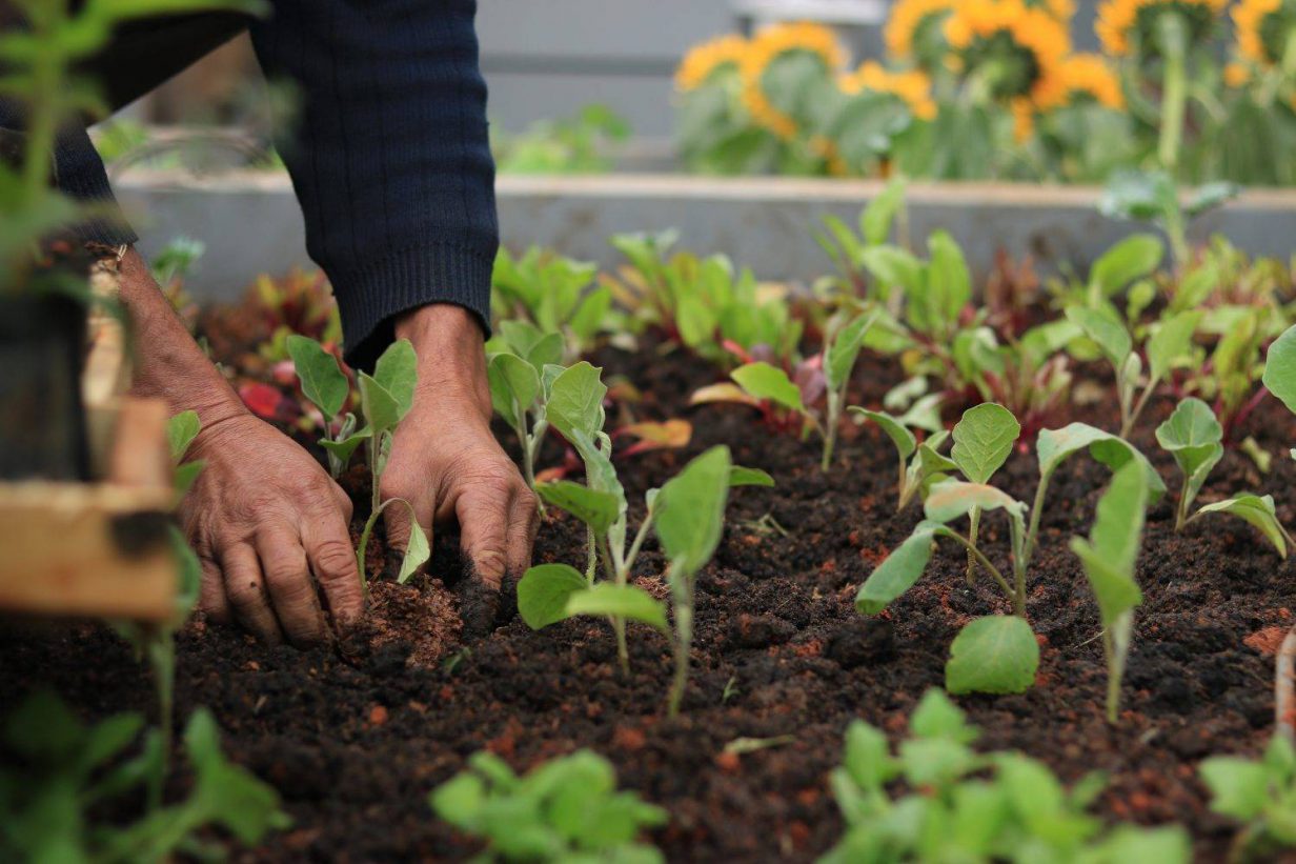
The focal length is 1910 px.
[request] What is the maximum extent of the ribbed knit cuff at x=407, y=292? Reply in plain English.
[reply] Lengthwise, the ribbed knit cuff at x=407, y=292 comes in at around 11cm.
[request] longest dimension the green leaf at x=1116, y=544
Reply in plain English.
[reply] At full length, the green leaf at x=1116, y=544 measures close to 8cm.
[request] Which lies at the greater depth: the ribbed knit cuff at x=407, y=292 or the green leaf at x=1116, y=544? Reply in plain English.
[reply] Between the green leaf at x=1116, y=544 and the ribbed knit cuff at x=407, y=292, the one that lies farther from the camera is the ribbed knit cuff.
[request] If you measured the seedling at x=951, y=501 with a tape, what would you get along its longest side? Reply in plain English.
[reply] The actual length of the seedling at x=951, y=501 is close to 15cm.
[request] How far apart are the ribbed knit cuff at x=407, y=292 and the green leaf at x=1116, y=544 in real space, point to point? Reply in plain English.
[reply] Measured in 3D, the distance from the ribbed knit cuff at x=407, y=292 to the green leaf at x=1116, y=544 is 53cm.
